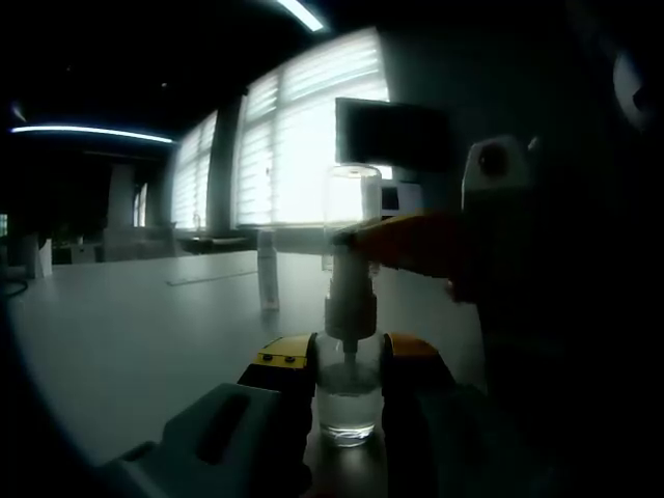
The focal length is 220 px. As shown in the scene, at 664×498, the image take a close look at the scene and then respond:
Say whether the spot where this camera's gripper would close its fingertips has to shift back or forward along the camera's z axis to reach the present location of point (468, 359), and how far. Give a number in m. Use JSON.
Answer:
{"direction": "forward", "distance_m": 0.028}

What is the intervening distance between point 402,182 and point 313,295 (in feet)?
2.918

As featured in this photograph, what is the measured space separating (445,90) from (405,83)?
0.970 ft

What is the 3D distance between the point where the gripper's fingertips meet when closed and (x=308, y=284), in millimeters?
367

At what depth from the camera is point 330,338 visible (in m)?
0.090

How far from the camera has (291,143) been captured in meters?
1.787

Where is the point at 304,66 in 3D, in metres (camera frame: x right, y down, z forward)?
(-0.348, -1.745, 1.710)

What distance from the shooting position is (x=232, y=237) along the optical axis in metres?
2.186

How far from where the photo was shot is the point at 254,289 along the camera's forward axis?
0.429 meters

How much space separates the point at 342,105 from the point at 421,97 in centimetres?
59.0

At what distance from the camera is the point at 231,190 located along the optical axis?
7.233ft

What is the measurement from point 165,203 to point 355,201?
508.5 cm

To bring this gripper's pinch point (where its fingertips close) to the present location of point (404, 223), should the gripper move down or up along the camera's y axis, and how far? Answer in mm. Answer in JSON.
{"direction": "up", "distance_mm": 56}

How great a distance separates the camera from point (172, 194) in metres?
3.377

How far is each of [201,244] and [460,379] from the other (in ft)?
7.030

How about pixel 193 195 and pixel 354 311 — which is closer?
pixel 354 311

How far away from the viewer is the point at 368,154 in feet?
3.197

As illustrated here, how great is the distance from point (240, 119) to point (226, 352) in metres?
2.779

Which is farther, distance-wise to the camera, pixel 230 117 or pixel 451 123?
pixel 230 117

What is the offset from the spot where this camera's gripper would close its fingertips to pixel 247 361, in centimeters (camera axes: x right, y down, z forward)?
(-8.2, 6.3, 4.4)

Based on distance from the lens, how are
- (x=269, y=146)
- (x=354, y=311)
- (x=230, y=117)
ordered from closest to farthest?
1. (x=354, y=311)
2. (x=269, y=146)
3. (x=230, y=117)

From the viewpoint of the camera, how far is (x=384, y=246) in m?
0.074

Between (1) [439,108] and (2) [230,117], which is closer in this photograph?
(1) [439,108]

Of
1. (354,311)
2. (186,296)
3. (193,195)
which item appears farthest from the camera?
(193,195)

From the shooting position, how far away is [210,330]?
8.68 inches

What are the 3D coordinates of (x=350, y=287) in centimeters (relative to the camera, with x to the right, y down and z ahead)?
(0.4, 1.9, 8.6)

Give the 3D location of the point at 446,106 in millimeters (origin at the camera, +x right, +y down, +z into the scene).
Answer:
(651, -803, 1037)
